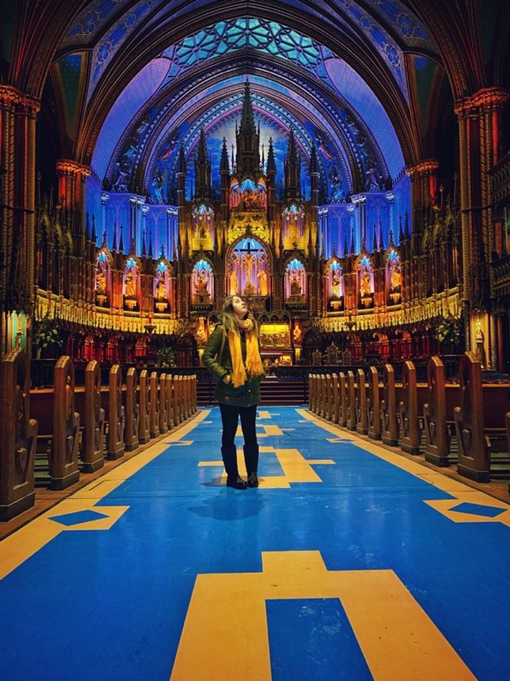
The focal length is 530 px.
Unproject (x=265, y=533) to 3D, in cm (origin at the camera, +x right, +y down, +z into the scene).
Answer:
(8, 137, 379)

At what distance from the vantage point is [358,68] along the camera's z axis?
25.4 metres

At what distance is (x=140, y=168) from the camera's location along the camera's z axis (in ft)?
95.1

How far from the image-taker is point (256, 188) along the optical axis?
30.0 meters

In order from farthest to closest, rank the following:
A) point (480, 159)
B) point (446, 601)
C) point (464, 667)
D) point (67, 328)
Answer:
point (67, 328) → point (480, 159) → point (446, 601) → point (464, 667)

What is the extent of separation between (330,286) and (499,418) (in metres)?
23.5

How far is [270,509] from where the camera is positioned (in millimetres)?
4473

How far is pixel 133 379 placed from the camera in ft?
27.7

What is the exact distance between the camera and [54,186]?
24.5m

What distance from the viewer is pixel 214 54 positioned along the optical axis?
95.9 feet

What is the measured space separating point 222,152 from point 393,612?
99.6 ft

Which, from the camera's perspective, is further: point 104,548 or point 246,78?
point 246,78

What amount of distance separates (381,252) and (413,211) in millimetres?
3258

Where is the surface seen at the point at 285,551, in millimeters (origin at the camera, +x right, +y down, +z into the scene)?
(193, 1343, 3391)

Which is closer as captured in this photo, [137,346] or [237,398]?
[237,398]

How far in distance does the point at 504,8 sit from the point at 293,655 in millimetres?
20748

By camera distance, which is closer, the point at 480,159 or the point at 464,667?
the point at 464,667

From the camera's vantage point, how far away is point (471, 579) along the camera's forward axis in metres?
2.89

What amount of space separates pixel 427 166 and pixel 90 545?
78.2ft

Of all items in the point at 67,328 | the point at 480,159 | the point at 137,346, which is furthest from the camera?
the point at 137,346

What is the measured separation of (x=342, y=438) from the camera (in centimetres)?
921

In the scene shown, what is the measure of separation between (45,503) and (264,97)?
31674mm

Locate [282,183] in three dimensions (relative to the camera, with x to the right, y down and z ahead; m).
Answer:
(1.71, -9.56, 32.56)
